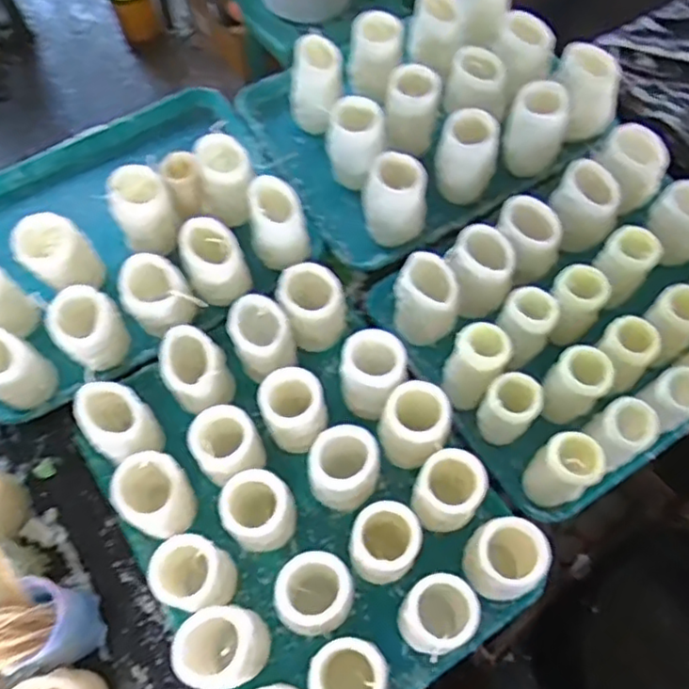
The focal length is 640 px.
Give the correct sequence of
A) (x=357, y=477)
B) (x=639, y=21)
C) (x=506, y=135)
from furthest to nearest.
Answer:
(x=639, y=21)
(x=506, y=135)
(x=357, y=477)

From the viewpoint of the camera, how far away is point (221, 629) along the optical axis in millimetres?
538

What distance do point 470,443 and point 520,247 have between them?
0.745 ft

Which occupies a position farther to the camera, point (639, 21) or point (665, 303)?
point (639, 21)

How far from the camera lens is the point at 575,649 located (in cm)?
123.2

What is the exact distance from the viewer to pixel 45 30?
6.370ft

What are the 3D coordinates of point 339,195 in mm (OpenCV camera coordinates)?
(-7, -196, 848)

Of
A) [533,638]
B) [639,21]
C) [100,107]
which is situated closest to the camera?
[639,21]

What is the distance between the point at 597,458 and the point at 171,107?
0.71 m

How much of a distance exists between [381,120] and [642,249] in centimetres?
33.4

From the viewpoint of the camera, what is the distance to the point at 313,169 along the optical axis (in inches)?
34.43

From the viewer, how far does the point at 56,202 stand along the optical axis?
88.0 cm

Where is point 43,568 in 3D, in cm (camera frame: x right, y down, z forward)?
(-30.1, 22.5, 64.4)

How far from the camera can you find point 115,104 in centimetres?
183.5

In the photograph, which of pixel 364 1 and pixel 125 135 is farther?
pixel 364 1

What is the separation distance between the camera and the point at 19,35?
187.9 cm

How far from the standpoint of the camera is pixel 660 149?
2.463ft

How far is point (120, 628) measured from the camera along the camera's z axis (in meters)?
0.64

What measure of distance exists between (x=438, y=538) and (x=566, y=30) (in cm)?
153.4

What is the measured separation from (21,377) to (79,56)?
1.58 m

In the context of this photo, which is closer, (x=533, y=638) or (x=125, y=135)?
(x=125, y=135)

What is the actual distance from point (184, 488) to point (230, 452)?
65mm

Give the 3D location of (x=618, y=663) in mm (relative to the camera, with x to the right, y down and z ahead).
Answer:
(512, 594, 1202)
